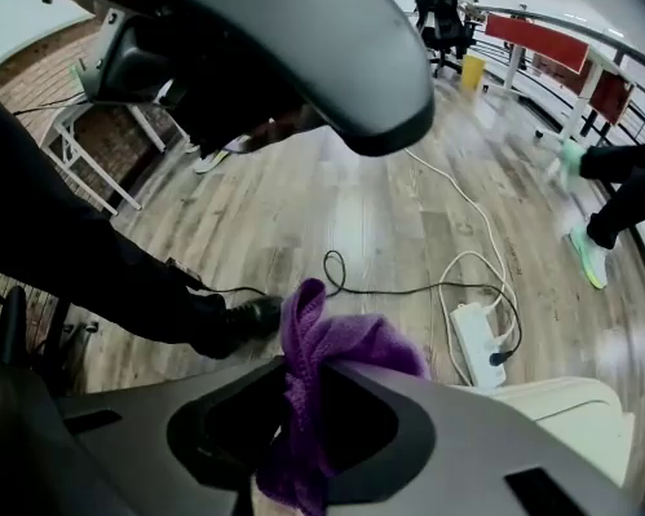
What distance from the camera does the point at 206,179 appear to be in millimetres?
925

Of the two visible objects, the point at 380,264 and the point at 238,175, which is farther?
the point at 238,175

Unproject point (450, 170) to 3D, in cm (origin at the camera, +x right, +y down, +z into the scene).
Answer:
(56.2, -38.1, 74.4)

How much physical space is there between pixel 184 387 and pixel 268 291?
536 millimetres

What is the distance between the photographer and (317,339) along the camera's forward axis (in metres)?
0.10

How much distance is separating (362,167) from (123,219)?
1514 mm

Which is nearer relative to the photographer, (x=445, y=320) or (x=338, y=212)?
(x=445, y=320)

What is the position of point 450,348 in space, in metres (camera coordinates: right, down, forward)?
(0.333, 0.228, 0.433)

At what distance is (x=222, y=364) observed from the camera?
0.48m

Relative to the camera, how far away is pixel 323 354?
99 mm

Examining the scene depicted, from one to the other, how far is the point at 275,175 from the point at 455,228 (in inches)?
29.79

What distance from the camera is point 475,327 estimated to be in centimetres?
42.5

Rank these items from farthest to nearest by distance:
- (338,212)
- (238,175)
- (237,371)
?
(238,175), (338,212), (237,371)

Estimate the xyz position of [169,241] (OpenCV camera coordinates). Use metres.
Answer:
(-0.694, -0.082, 0.739)

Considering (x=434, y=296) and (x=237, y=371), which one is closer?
(x=237, y=371)

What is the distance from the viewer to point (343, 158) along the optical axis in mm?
842

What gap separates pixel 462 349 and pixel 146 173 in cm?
214.3

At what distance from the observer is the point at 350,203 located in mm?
701

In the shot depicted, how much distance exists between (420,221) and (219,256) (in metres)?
0.72

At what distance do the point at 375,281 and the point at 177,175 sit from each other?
4.346 feet

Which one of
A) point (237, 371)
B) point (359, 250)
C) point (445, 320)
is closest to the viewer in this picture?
point (237, 371)

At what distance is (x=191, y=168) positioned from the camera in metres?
1.02

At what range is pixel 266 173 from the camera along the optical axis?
2.805 feet
